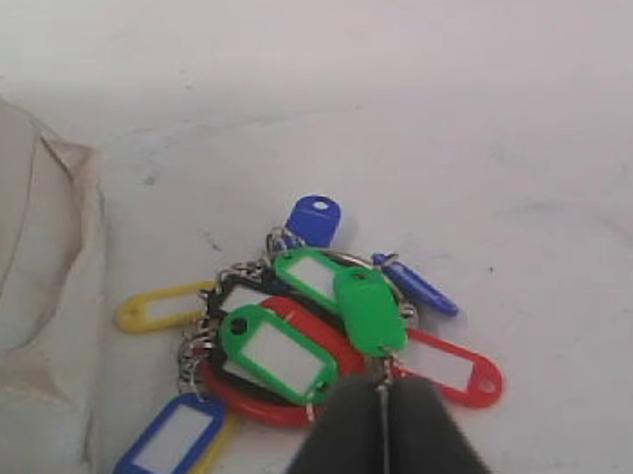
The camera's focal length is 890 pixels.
farther from camera: pixel (350, 397) than pixel (128, 399)? Reply YES or NO.
=> NO
How far back from the lens is the key tags at (287, 339) (m)?
=> Roughly 0.324 meters from the viewpoint.
Please tell me the depth of pixel (213, 312) as seen from the camera. Use m.
=> Close to 0.343 meters.
how far pixel (350, 397) from the key tags at (287, 339)
Use m.
=> It comes to 0.213 meters.
Identify whichever of pixel (567, 316) and pixel (251, 226) lies farther from the camera.
=> Pixel (251, 226).
What's the camera depth reading for pixel (314, 213) (m)?
=> Pixel (314, 213) sits about 0.390 meters away.
